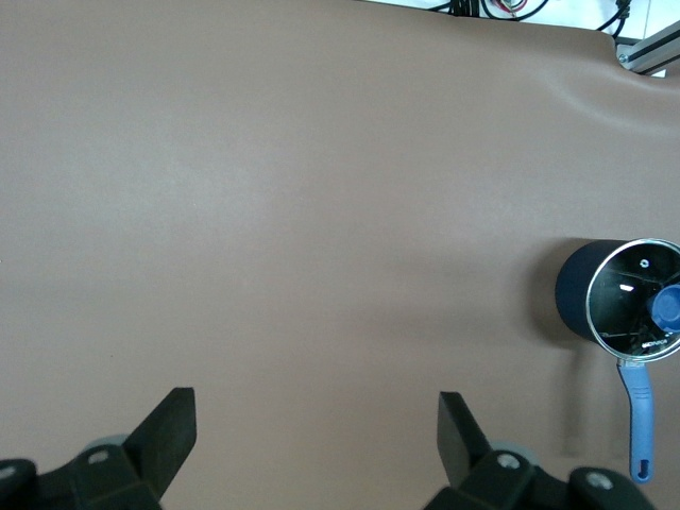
(1) how far away is pixel (x=507, y=362) from the camera in this shot
[cm] Answer in a sentence.
Solution: It's about 64.6 cm away.
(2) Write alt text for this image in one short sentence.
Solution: A lidded blue saucepan sits at the right of a plain beige-brown surface, with black gripper fingers reaching in from the bottom.
(3) Are the camera and the pot at (x=579, y=299) less than 120 cm apart?
Solution: yep
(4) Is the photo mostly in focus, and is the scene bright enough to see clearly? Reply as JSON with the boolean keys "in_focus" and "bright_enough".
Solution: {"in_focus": true, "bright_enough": true}
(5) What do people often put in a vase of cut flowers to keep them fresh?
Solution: Water
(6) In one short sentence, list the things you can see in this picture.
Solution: There is a dark blue pot with a glass lid and a blue handle, two black gripper fingers, a plain beige-brown surface, some cables and part of a metal bar.
